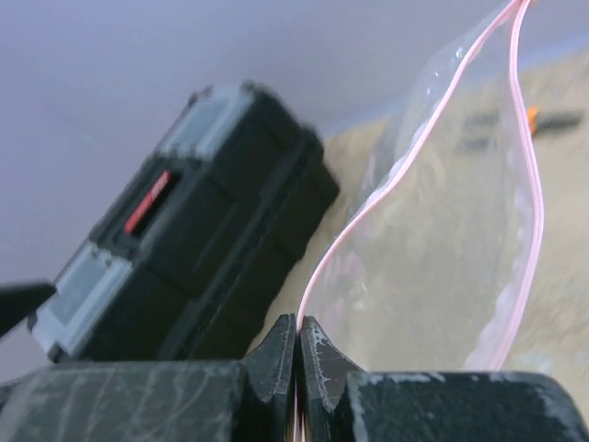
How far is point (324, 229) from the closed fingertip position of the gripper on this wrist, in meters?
0.46

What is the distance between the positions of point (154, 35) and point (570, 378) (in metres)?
0.72

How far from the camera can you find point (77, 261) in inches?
20.11

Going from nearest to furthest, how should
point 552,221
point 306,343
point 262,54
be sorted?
point 306,343
point 552,221
point 262,54

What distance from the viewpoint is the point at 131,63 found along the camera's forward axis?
28.01 inches

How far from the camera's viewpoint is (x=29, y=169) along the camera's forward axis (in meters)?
0.78

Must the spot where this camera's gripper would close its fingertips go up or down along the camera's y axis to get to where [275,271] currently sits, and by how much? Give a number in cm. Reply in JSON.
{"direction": "down", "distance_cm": 3.2}

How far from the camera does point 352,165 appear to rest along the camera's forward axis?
65.1 cm

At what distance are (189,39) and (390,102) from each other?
0.35 metres

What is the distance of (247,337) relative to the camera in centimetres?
53.4

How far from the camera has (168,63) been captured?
697 millimetres

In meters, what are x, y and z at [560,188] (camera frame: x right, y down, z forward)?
(0.296, -0.036, 0.433)

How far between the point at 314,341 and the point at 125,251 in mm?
397

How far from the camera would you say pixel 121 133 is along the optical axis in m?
0.86

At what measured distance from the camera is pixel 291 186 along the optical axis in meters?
0.52

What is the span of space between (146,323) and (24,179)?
52.6cm

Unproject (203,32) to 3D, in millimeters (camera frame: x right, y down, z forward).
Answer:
(-144, -298, 637)

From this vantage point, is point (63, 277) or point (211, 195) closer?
point (211, 195)

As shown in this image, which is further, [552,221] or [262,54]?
[262,54]

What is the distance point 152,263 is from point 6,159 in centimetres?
52.8

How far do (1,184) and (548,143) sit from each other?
2.892 feet

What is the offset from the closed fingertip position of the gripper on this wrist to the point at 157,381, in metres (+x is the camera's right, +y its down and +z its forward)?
(-0.013, -0.024, -0.112)

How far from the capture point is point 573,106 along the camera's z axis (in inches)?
19.02

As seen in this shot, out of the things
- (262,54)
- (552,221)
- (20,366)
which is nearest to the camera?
(552,221)

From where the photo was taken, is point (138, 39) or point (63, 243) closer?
point (138, 39)

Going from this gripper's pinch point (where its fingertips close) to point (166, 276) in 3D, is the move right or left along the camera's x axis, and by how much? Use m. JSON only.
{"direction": "left", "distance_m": 0.140}

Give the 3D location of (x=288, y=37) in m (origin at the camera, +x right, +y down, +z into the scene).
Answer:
(-0.009, -0.283, 0.617)
